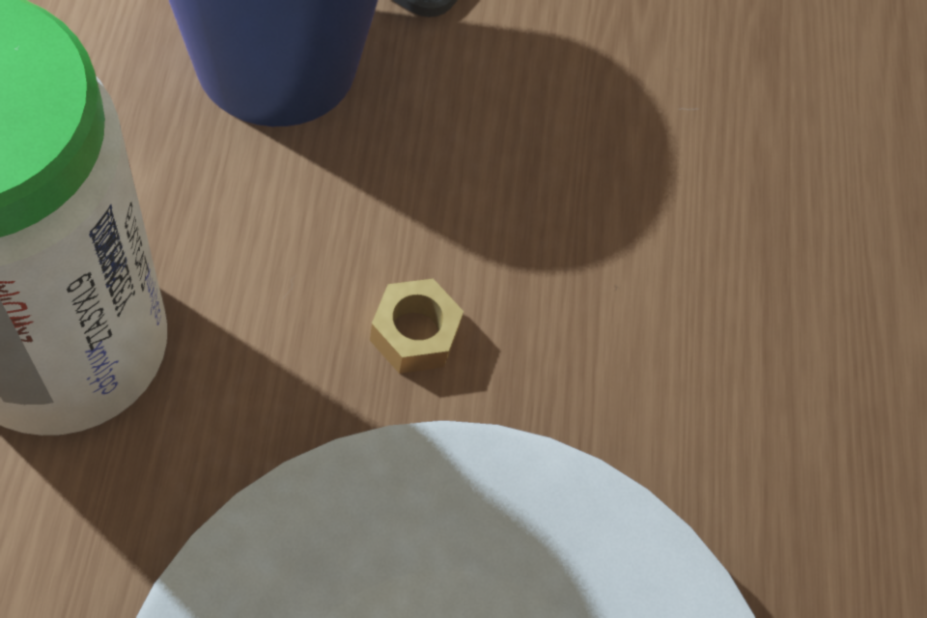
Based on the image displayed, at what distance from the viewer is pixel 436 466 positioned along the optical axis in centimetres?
34.5

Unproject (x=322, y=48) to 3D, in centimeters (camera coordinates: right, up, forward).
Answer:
(-4.5, 8.2, 36.7)

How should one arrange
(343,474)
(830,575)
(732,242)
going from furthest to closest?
(732,242) > (830,575) > (343,474)

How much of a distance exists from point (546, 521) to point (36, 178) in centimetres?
17.9

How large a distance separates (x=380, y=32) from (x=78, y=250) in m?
0.198

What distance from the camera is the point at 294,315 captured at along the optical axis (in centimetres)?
37.9

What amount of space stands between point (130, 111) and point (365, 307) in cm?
11.0

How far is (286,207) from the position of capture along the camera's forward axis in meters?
0.396

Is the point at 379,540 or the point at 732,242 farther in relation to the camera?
the point at 732,242

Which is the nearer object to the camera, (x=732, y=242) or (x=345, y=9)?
(x=345, y=9)

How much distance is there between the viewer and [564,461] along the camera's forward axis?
1.137 ft

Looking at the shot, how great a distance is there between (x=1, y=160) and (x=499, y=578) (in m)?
0.186

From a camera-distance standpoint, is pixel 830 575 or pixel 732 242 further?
pixel 732 242

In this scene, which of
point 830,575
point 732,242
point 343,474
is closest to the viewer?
point 343,474

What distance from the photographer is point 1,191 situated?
0.239 m

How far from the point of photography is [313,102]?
0.400 meters

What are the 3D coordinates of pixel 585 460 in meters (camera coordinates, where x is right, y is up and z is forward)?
(0.036, -0.045, 0.347)

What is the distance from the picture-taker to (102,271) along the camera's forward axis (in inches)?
11.16

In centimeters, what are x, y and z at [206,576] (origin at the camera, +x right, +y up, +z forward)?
(-7.1, -7.4, 32.1)

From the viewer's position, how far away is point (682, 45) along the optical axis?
449 millimetres

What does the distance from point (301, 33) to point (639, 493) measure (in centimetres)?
17.2

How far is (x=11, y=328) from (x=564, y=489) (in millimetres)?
161

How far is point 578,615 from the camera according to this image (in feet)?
1.125
